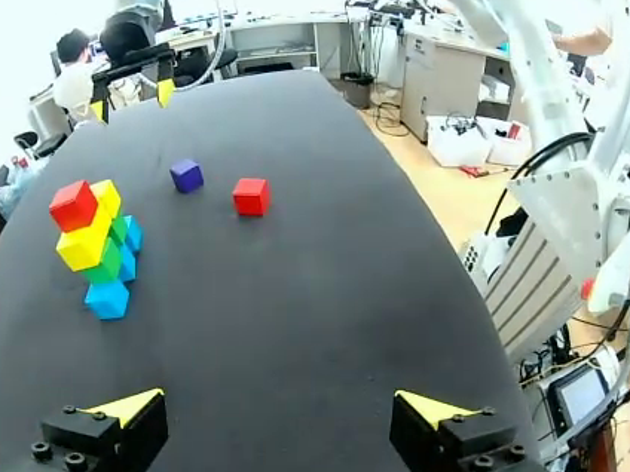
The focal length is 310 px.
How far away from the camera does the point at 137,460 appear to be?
0.063 metres

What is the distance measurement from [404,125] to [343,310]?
89.95 inches

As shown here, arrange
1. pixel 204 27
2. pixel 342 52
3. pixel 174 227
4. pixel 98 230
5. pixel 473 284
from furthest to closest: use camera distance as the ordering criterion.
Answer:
1. pixel 342 52
2. pixel 204 27
3. pixel 174 227
4. pixel 473 284
5. pixel 98 230

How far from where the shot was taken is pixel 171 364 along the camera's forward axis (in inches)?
8.67

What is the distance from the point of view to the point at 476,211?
5.128ft

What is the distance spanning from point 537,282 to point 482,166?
5.484 ft

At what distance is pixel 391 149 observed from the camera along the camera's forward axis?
6.502 feet

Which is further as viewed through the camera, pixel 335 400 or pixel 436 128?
pixel 436 128

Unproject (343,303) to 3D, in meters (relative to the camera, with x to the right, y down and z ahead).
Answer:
(0.025, 0.057, 0.264)

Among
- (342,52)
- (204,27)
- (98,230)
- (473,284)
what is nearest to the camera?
(98,230)

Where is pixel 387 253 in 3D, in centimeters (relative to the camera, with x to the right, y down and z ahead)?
(7.1, 1.6, 30.5)

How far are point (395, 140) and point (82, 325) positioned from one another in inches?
84.61

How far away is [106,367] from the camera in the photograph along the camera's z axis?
0.698 ft

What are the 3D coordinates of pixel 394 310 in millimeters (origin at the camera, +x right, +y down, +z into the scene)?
(69, 62, 258)

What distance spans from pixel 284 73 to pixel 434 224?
2.037 ft

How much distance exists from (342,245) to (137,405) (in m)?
0.255

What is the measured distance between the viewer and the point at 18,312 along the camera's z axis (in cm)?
24.8

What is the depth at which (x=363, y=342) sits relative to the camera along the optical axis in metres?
0.237

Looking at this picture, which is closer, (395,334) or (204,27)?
(395,334)

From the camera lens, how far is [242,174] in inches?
16.04

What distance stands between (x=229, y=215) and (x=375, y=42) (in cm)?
250.1

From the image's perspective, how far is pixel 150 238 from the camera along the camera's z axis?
326 mm

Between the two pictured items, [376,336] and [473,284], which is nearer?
[376,336]
